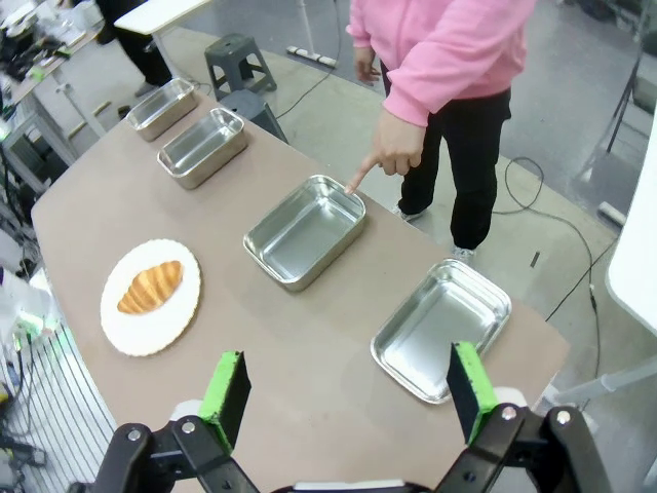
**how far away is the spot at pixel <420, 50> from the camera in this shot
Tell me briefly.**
I'd estimate 49.4 cm.

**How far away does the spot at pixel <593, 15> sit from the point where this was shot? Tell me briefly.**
Its depth is about 248.1 cm.

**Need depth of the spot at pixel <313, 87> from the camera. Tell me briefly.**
Depth: 231.0 cm.

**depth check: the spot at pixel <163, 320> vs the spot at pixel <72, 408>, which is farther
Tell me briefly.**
It would be the spot at pixel <72, 408>.

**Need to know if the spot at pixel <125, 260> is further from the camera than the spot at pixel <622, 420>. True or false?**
False.

